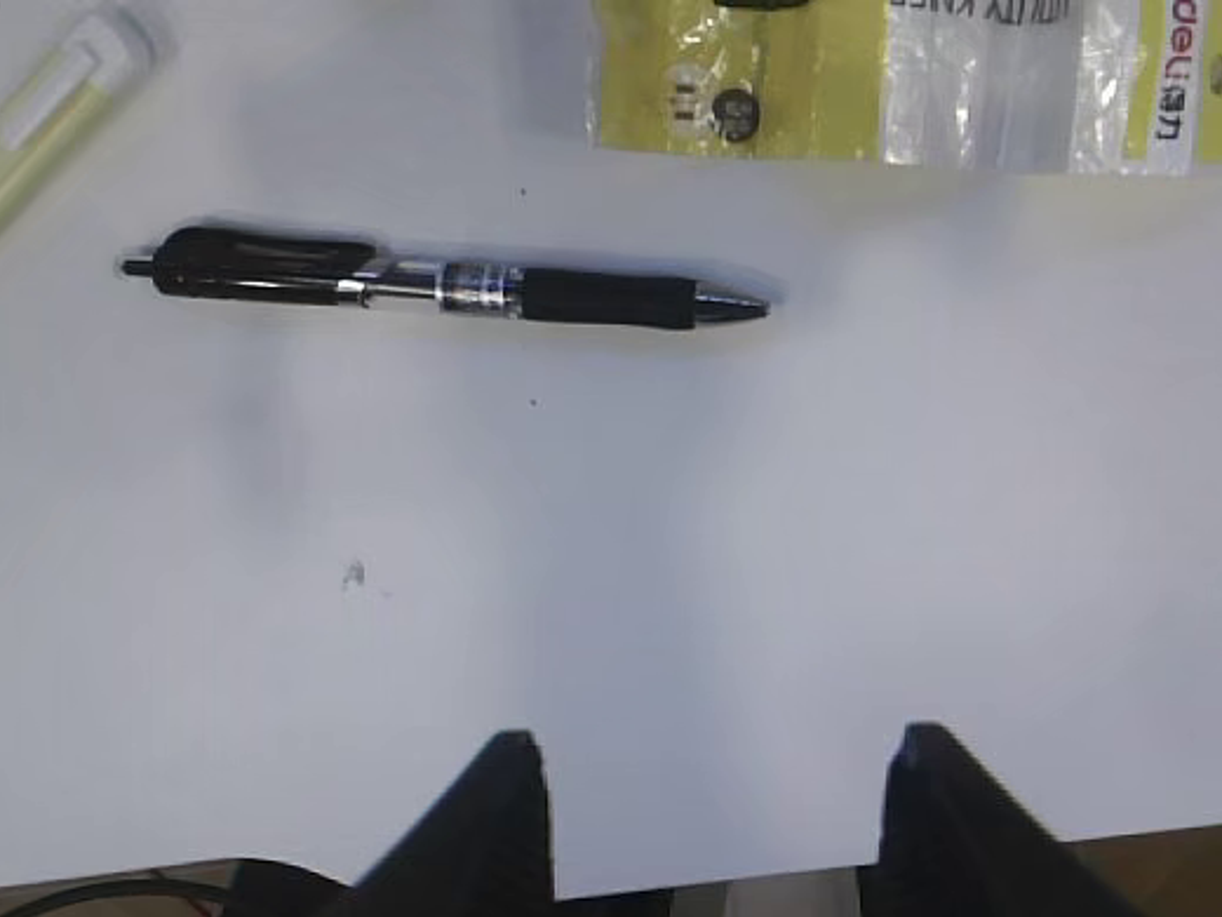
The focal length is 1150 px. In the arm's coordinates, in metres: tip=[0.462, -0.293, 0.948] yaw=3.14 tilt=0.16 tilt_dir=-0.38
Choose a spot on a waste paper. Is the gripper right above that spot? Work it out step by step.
Waste paper: at (917, 85)
Spot straight below the gripper: (791, 393)
Offset right in the picture: about 0.024 m
Offset up in the picture: about 0.065 m
Picture right, in the arm's axes = (cos(yaw), sin(yaw)) = (cos(3.14), sin(3.14)) = (-1.000, 0.002)
Picture up, in the arm's axes = (-sin(yaw), cos(yaw)) = (-0.002, -1.000)
Move = offset right * picture right + offset up * picture up = 0.024 * (-1.000, 0.002) + 0.065 * (-0.002, -1.000) = (-0.024, -0.065) m
Goal = tip + move = (0.462, -0.293) + (-0.024, -0.065) = (0.438, -0.358) m
Length of the move = sqrt((-0.024)^2 + (-0.065)^2) = 0.069 m
Lined up (within 0.02 m)? 0.069 >= 0.02, so no
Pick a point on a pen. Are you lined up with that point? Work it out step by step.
Pen: at (442, 283)
Spot straight below the gripper: (791, 393)
Offset right in the picture: about -0.077 m
Offset up in the picture: about 0.024 m
Picture right, in the arm's axes = (cos(yaw), sin(yaw)) = (cos(3.14), sin(3.14)) = (-1.000, 0.002)
Picture up, in the arm's axes = (-sin(yaw), cos(yaw)) = (-0.002, -1.000)
Move = offset right * picture right + offset up * picture up = -0.077 * (-1.000, 0.002) + 0.024 * (-0.002, -1.000) = (0.077, -0.024) m
Goal = tip + move = (0.462, -0.293) + (0.077, -0.024) = (0.539, -0.317) m
Length of the move = sqrt(0.077^2 + (-0.024)^2) = 0.081 m
Lined up (within 0.02 m)? 0.081 >= 0.02, so no
